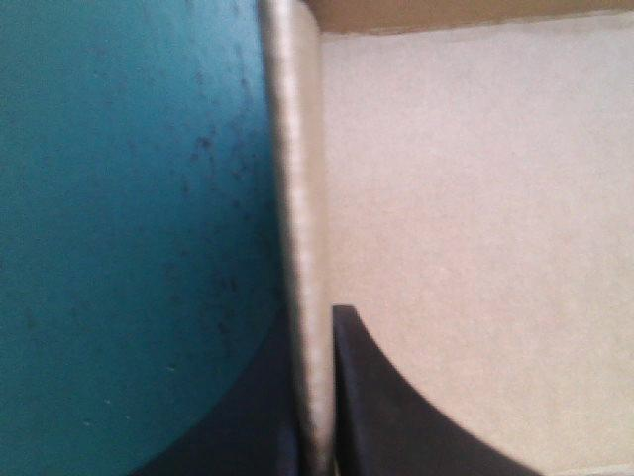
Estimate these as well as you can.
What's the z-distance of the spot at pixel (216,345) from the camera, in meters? Roughly 0.20 meters
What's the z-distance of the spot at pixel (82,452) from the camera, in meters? Roughly 0.21 meters
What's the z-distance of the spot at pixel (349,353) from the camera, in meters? Roughly 0.09 meters
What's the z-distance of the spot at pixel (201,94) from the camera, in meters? Roughly 0.19 meters
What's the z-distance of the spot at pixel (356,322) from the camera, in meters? Roughly 0.10 meters
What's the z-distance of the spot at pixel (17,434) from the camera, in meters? Roughly 0.21 meters
